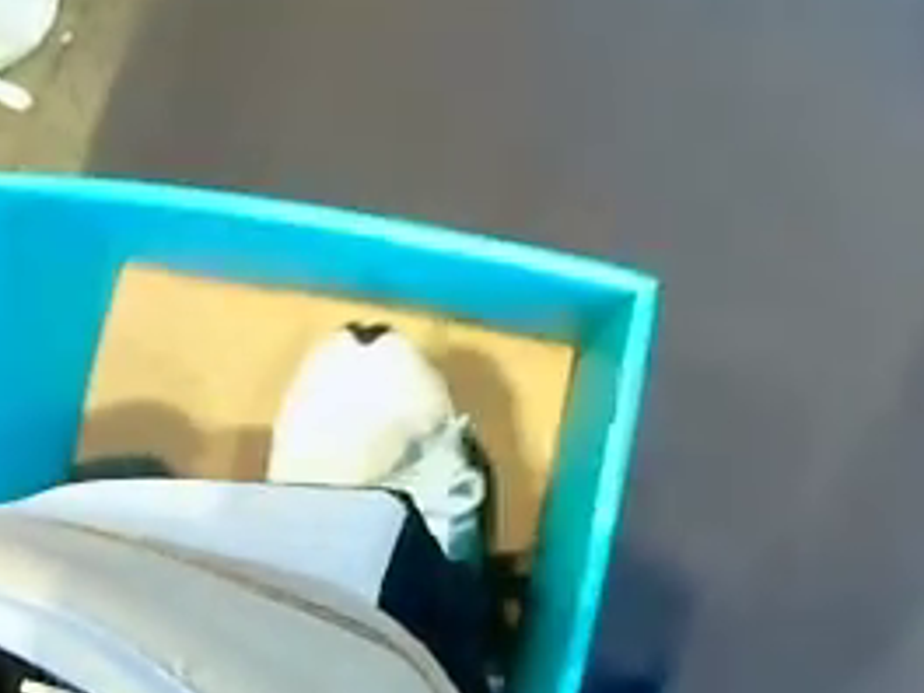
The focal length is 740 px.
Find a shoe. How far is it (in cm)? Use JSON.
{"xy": [369, 414], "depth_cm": 33.5}
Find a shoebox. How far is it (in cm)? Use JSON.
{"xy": [134, 320], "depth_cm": 39.4}
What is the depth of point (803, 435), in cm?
42.2
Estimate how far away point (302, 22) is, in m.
0.413
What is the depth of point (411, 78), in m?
0.416
